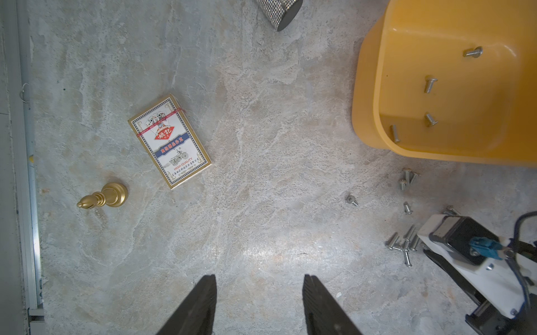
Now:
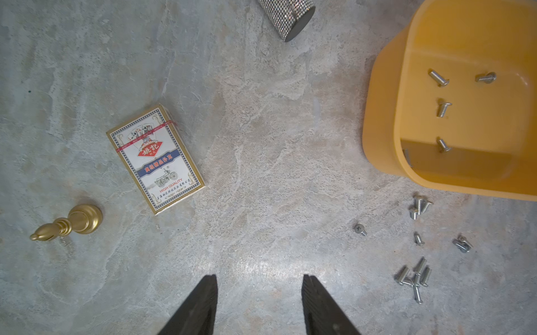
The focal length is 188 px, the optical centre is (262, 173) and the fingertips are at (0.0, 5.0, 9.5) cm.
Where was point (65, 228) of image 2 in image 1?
[101, 200]
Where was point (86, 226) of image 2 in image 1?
[116, 200]
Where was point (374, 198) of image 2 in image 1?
[365, 171]
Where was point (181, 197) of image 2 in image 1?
[192, 173]
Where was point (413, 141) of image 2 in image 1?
[401, 117]
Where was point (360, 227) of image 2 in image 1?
[352, 198]
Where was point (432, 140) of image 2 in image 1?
[420, 115]
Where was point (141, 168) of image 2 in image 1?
[158, 150]
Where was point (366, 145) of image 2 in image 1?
[355, 122]
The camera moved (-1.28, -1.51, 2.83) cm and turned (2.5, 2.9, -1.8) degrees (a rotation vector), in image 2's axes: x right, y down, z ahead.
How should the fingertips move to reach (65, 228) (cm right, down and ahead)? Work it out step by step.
Match in image 1: (101, 200)
Lens distortion: small, but non-square pixels can throw off triangulation
Depth by eye ≈ 16.4 cm
Right of the camera ≈ -17.3 cm
Down from the camera ≈ 4.5 cm
Offset = (right, down, depth) - fingertips = (-17.3, 4.5, 16.4) - (0.0, 5.0, 9.5) = (-17.3, -0.5, 6.9) cm
Would closing now pinch that exact spot? no
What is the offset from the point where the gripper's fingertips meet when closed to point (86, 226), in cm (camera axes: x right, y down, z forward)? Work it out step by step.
Match in image 1: (116, 200)
Lens distortion: small
Without the rotation = (116, 200) rotated by (-2.5, -2.9, 1.8) degrees = (98, 205)
Parallax in y = 205 - 226 = -21 px
Pixels from centre = 205 - 173 = 32 px
Depth = (focal length · move down - pixels from centre · move ahead) / parallax = (188 · (-1.51) - 32 · 2.83) / (-21) = (-283.88 - 90.56) / (-21) = -374.44 / (-21) = 17.8 cm
Right of the camera ≈ -16.7 cm
Down from the camera ≈ 4.7 cm
Offset = (right, down, depth) - fingertips = (-16.7, 4.7, 17.8) - (0.0, 5.0, 9.5) = (-16.7, -0.3, 8.3) cm
Would closing now pinch that exact spot? no
